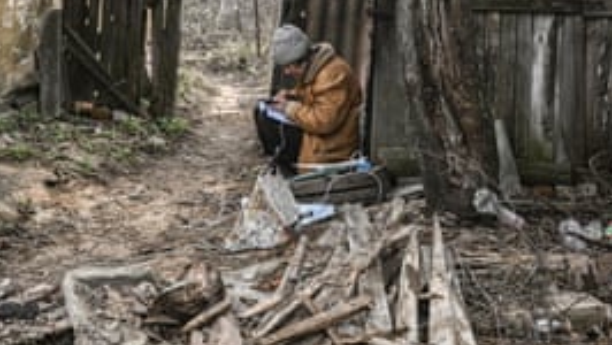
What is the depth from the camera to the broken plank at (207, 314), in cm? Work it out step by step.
Edges: (181, 331), (231, 299)
Real size across the view ≈ 28.9 cm
Size in pixels = √((231 − 181)² + (331 − 299)²) = 59 px
Focal length ≈ 1020 px
Depth = focal length × real size ÷ size in pixels = 1020 × 28.9 ÷ 59 = 499.6 cm
